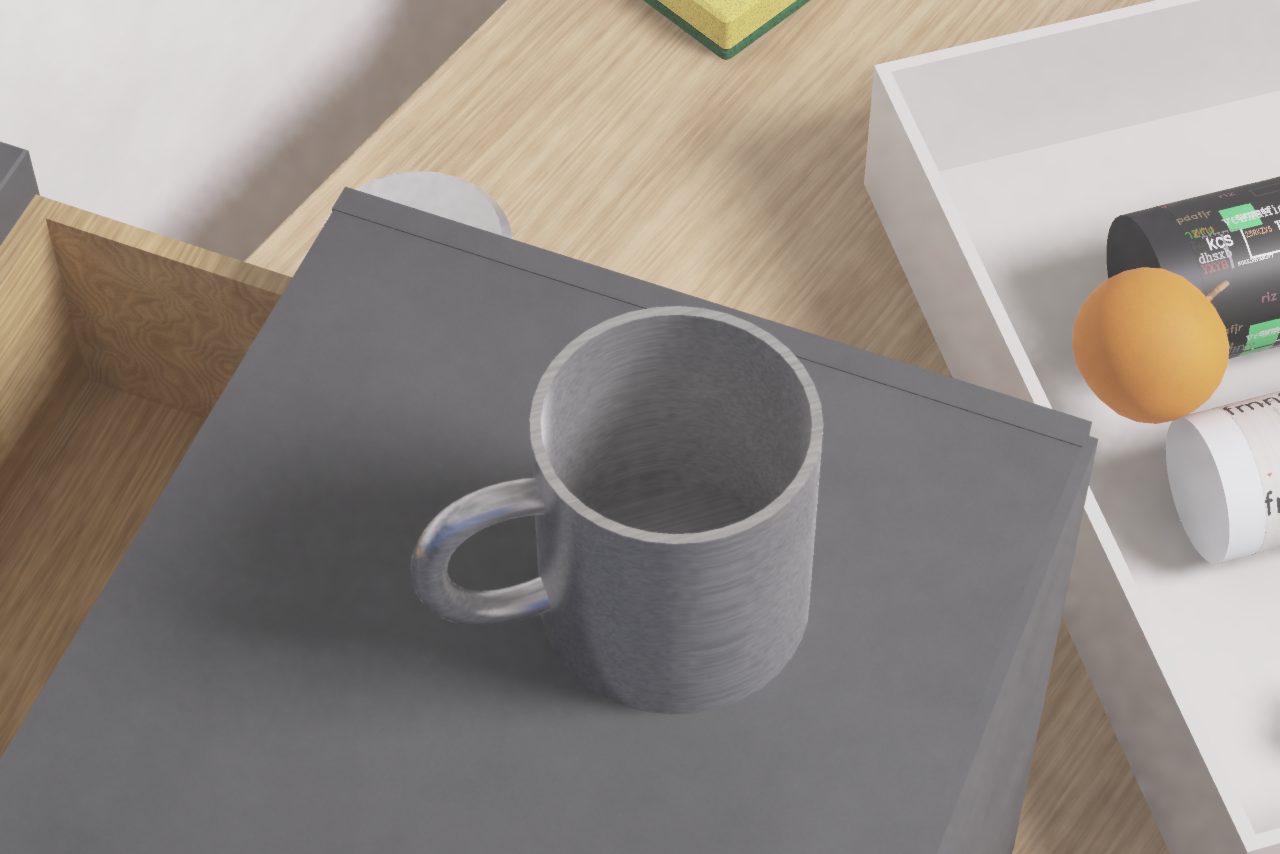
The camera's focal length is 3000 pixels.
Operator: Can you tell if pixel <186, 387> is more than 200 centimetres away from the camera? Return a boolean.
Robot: false
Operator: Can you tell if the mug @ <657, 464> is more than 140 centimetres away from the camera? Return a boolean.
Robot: false
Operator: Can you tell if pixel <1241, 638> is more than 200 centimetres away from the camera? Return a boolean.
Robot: false
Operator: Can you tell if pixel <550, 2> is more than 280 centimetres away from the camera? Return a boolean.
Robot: false
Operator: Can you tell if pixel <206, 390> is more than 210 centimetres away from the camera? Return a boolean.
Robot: false
